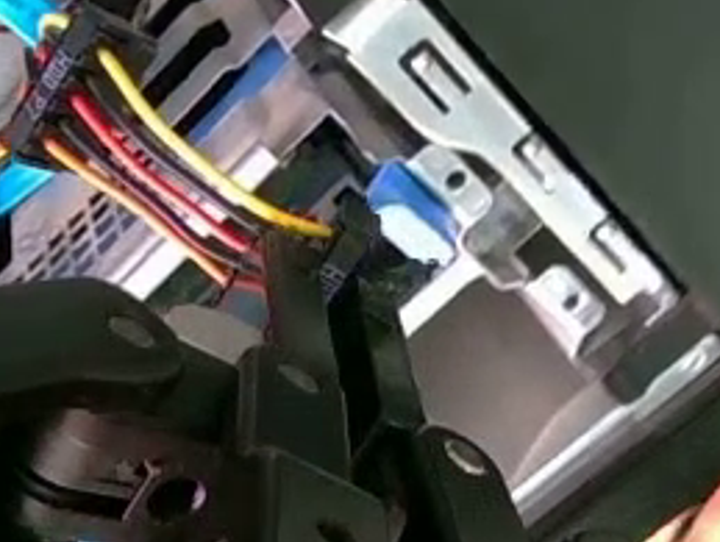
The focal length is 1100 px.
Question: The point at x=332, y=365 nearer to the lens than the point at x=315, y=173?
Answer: Yes.

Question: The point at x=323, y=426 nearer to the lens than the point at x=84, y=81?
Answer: Yes.

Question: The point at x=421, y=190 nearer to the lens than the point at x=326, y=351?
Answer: No.

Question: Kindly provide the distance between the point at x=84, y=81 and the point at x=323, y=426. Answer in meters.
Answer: 0.072

